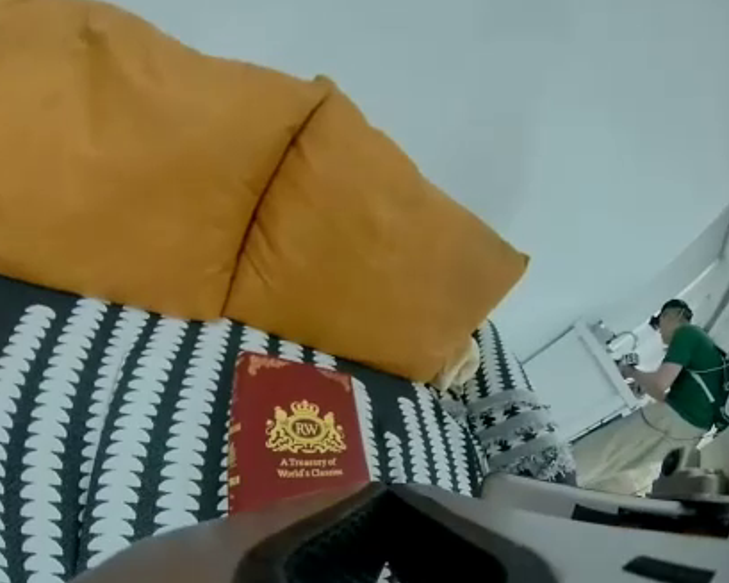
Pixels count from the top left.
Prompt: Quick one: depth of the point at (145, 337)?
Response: around 31.7 centimetres

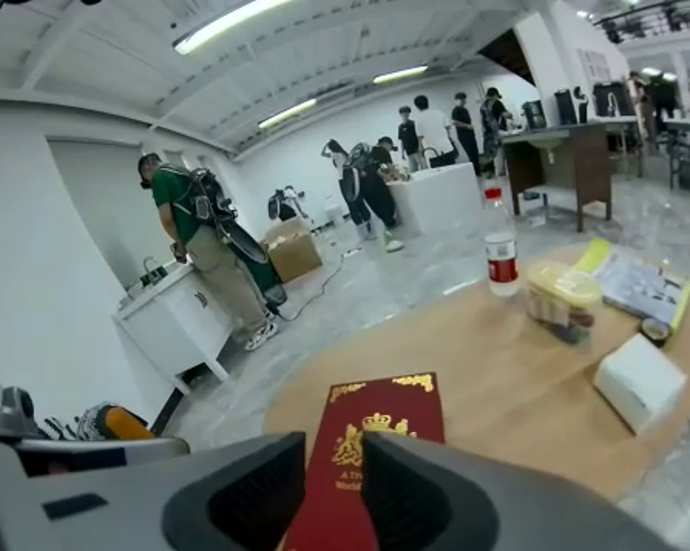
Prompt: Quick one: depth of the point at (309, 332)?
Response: around 156.4 centimetres

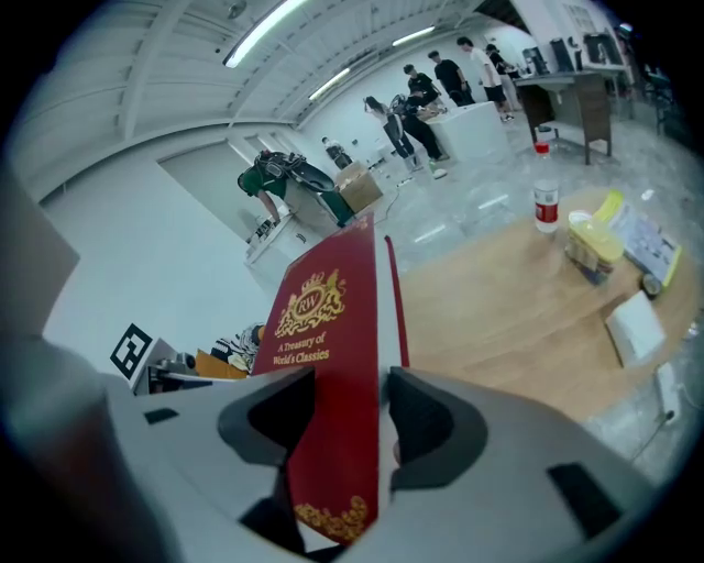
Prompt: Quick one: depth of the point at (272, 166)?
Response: around 117.8 centimetres

